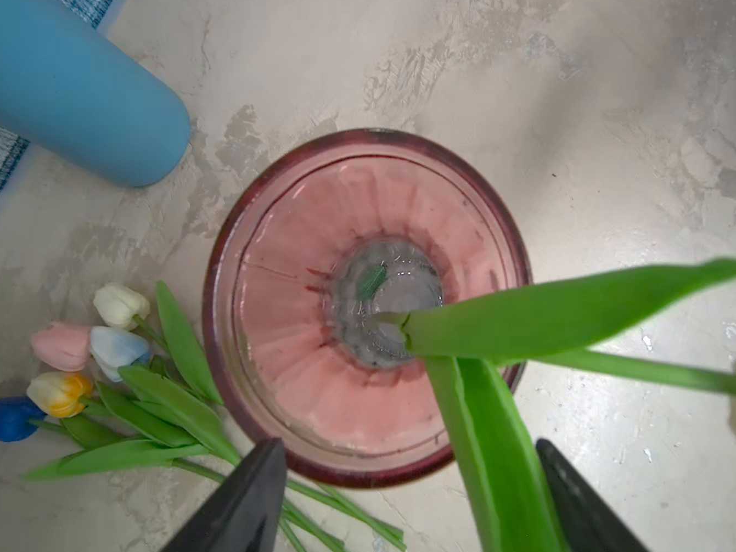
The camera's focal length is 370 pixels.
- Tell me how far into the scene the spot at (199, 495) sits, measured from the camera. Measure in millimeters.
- 342 millimeters
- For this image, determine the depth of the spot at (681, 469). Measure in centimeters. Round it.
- 27 centimeters
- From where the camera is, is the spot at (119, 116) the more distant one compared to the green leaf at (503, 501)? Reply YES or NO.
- YES
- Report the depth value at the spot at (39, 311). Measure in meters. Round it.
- 0.39 meters
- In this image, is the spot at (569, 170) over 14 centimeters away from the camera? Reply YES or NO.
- YES
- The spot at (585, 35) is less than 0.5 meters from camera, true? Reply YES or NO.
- YES
